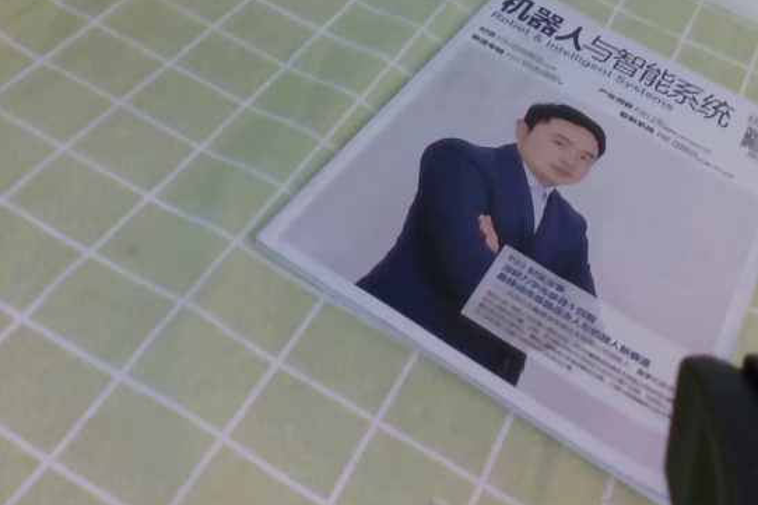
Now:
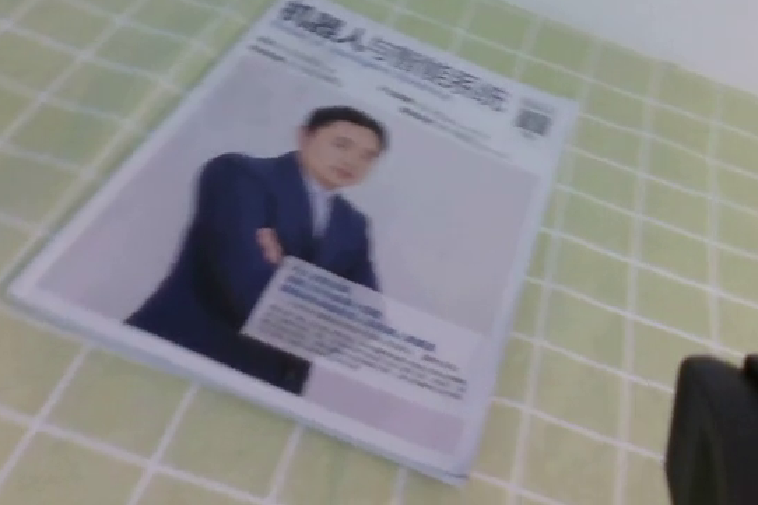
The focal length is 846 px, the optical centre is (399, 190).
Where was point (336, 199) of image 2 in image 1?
[553, 196]
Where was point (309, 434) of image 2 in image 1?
[521, 424]
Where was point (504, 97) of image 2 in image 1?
[729, 112]
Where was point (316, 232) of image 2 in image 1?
[534, 227]
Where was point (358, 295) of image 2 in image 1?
[573, 297]
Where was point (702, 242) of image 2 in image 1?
out of view
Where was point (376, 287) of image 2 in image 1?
[593, 291]
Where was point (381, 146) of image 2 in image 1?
[599, 148]
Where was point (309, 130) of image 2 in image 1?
[528, 125]
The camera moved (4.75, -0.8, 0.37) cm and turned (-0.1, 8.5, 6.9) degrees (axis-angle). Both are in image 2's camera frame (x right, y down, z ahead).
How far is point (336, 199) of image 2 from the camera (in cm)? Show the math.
Match in image 1: (553, 196)
Lens distortion: small
Without the rotation = (553, 196) rotated by (0.1, -8.5, -6.9) degrees = (426, 184)
Parallax in x = 426 - 336 = 90 px
Pixels from centre = 426 - 399 = 27 px
Depth = (focal length × move right - pixels from centre × move ahead) / parallax = (846 × 4.75 - 27 × 0.37) / 90 = (4018.5 - 9.99) / 90 = 4008.51 / 90 = 44.5 cm
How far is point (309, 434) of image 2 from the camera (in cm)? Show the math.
Match in image 1: (521, 424)
Lens distortion: small
Without the rotation = (521, 424) rotated by (0.1, -8.5, -6.9) degrees = (422, 411)
Parallax in x = 422 - 309 = 113 px
Pixels from centre = 422 - 399 = 23 px
Depth = (focal length × move right - pixels from centre × move ahead) / parallax = (846 × 4.75 - 23 × 0.37) / 113 = (4018.5 - 8.51) / 113 = 4009.99 / 113 = 35.5 cm
